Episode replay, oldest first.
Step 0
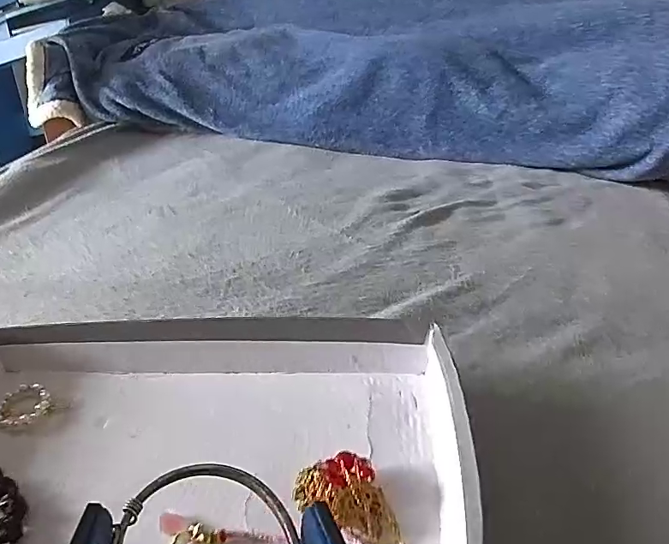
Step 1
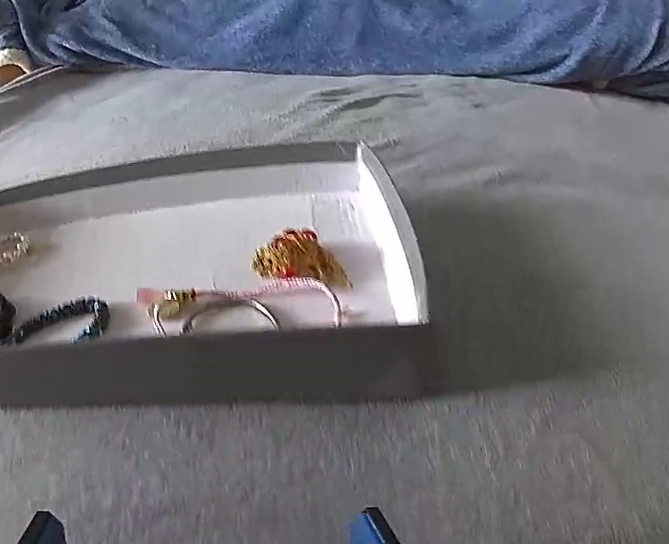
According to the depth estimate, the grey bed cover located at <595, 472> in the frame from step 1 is 0.167 m from the camera.
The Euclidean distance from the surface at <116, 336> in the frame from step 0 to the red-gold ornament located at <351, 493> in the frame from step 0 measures 0.172 m.
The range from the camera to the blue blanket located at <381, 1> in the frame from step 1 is 0.793 m.
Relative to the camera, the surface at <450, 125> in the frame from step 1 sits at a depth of 0.507 m.
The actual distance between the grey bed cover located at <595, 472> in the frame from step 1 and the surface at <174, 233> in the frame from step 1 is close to 0.259 m.
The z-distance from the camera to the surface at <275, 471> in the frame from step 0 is 0.234 m.
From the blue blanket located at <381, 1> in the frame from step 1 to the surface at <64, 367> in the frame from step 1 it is 0.809 m.
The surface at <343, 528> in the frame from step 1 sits 0.150 m from the camera.
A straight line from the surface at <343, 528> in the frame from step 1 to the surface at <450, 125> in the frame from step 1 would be 0.438 m long.
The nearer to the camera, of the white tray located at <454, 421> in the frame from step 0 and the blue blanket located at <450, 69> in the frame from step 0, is the white tray.
